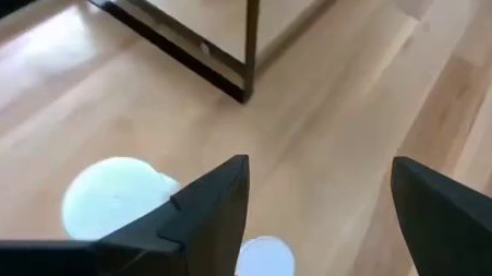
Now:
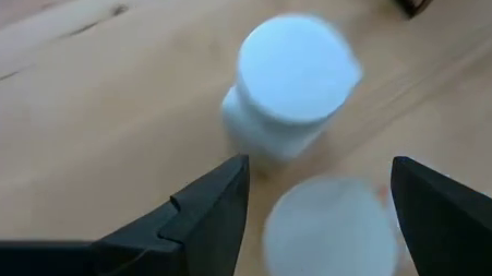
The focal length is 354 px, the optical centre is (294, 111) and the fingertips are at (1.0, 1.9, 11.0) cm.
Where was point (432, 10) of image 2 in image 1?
[261, 90]
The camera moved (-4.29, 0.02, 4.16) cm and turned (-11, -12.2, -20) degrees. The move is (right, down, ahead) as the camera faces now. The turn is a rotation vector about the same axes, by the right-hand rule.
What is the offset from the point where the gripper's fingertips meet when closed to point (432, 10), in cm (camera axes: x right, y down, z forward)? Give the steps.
Same point in image 1: (261, 90)
Lens distortion: small
With the camera's turn undone = (261, 90) rotated by (11, 12.2, 20) degrees = (357, 24)
Shift in x = 357 − 432 = -75 px
Pixels from centre = 357 − 294 = 63 px
Depth = (focal length × move right − pixels from centre × move ahead) ÷ shift = (354 × (-4.29) − 63 × 4.16) ÷ (-75) = (-1518.66 − 262.08) ÷ (-75) = -1780.74 ÷ (-75) = 23.7 cm
Right of the camera = (x − centre x) × depth ÷ focal length = (432 − 294) × 23.7 ÷ 354 = 9.2 cm
Down from the camera = (y − centre y) × depth ÷ focal length = (10 − 111) × 23.7 ÷ 354 = -6.8 cm
From the fingertips = (right, down, depth) − fingertips = (9.2, -6.8, 23.7) − (1.0, 1.9, 11.0) = (8.2, -8.7, 12.7) cm
Is that point where the fingertips would close? no
